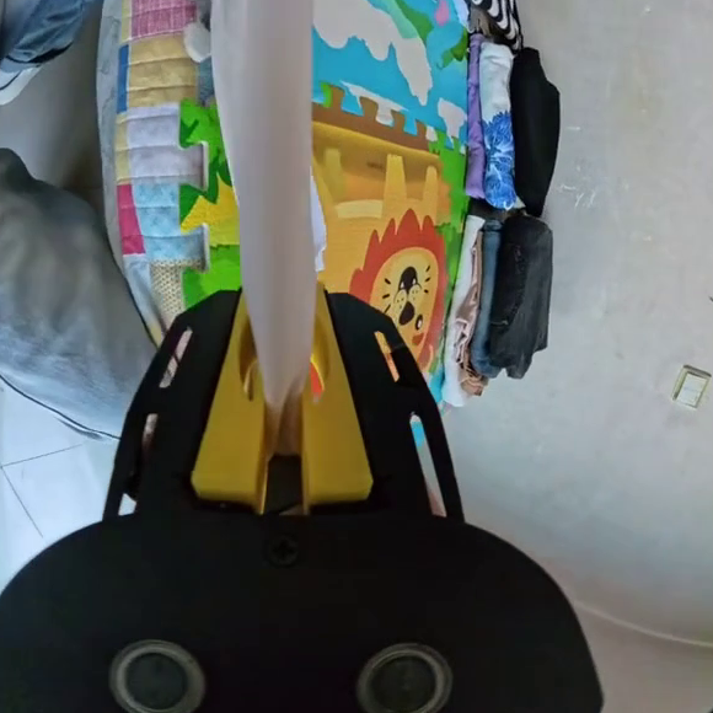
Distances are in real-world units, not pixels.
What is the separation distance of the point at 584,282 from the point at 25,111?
161.3cm

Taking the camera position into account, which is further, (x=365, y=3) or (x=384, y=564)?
(x=365, y=3)

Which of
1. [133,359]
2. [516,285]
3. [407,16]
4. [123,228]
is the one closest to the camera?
[123,228]

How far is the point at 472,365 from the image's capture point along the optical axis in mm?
859

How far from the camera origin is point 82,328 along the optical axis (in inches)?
11.23

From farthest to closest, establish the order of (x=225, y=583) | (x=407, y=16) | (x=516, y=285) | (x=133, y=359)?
(x=516, y=285)
(x=407, y=16)
(x=133, y=359)
(x=225, y=583)

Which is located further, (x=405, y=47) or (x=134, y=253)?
(x=405, y=47)

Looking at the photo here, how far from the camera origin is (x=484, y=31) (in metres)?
0.54

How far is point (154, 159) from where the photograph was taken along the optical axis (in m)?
0.24

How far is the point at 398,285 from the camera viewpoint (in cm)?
59.0

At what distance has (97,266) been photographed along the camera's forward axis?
0.31 meters

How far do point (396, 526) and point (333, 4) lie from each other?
1.686 ft

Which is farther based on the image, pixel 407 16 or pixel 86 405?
pixel 407 16

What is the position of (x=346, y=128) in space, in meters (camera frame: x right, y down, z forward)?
(-0.003, -0.288, 0.378)

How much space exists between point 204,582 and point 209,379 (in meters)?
0.05

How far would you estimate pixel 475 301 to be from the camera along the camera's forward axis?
804 mm

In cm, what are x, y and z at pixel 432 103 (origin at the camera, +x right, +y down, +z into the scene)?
(16.3, -45.0, 52.4)

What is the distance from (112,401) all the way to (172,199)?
0.779 ft

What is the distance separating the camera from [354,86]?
0.36m

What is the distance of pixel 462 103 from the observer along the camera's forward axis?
24.36 inches

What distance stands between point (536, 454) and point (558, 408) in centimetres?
22.2

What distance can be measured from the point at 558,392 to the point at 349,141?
1.13m

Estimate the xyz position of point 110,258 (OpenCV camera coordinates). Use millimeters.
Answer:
(-288, -106, 323)
